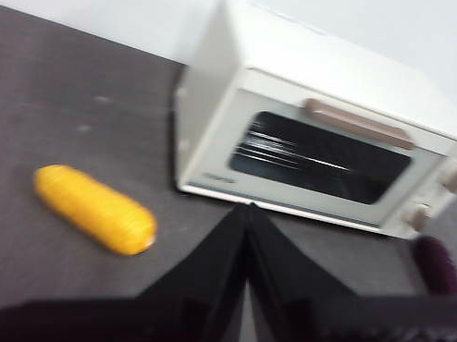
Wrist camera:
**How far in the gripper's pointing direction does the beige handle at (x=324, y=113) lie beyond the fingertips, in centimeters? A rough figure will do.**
29

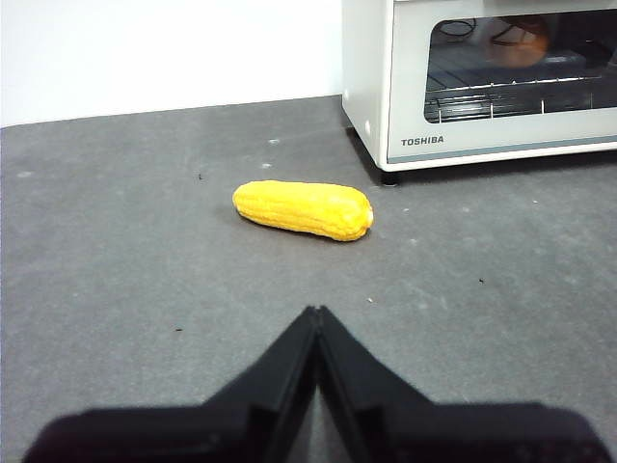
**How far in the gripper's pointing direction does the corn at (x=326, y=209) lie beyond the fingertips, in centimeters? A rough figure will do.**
23

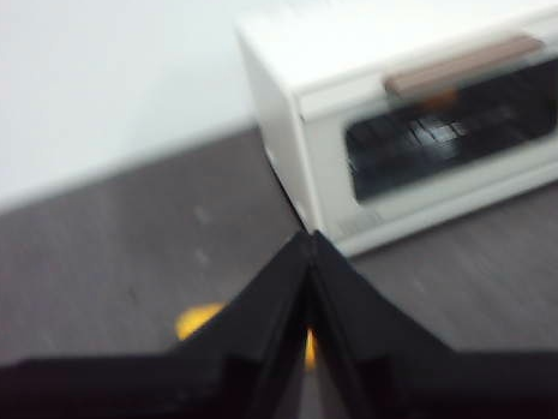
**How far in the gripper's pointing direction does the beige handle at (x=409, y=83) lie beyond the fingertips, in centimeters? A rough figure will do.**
32

